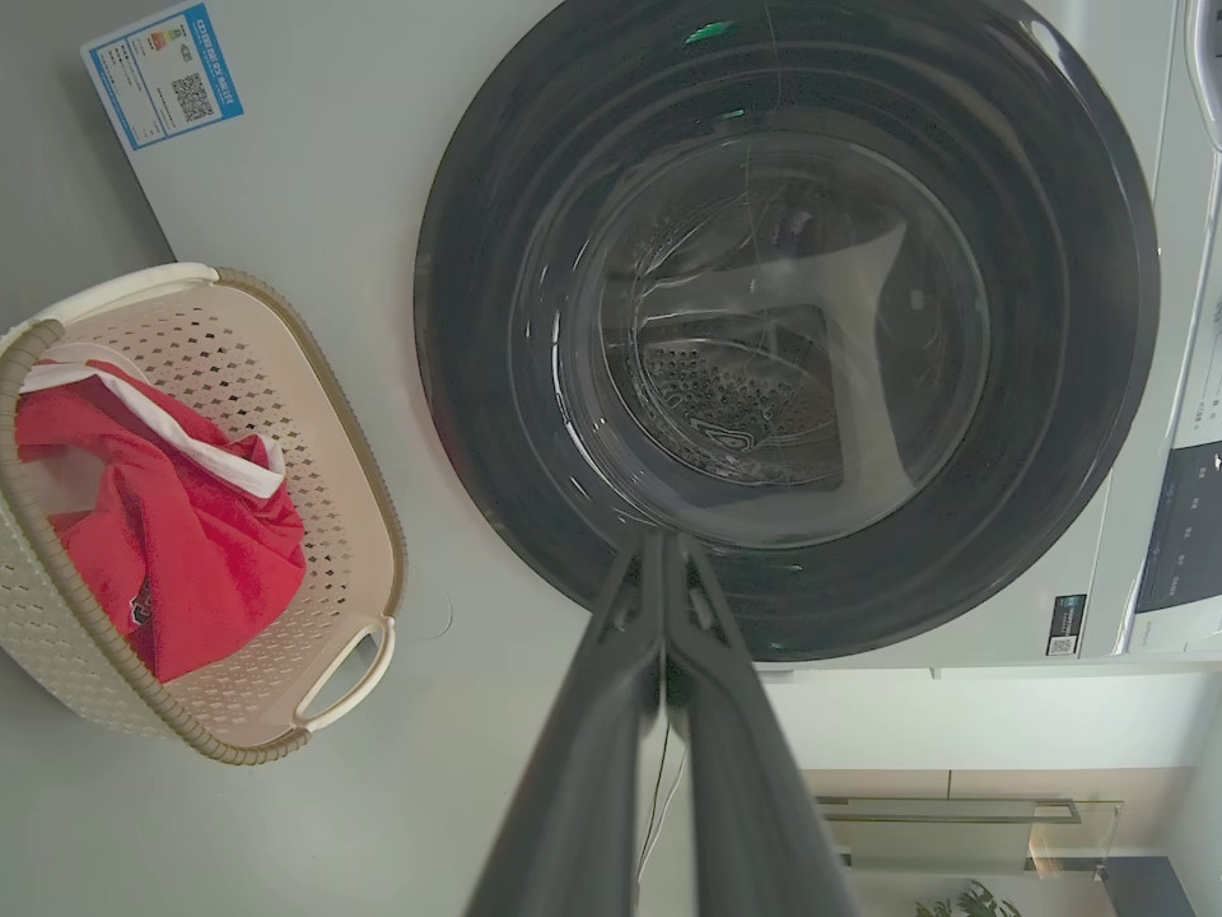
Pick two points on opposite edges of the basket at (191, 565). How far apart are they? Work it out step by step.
True span ~ 28.0 cm
Edge pixels: (38, 315), (301, 745)
Span in pixels = sqrt((301 - 38)**2 + (745 - 315)**2) = 504 px
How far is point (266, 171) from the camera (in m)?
0.42
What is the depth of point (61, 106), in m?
0.39
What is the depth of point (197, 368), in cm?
44.7
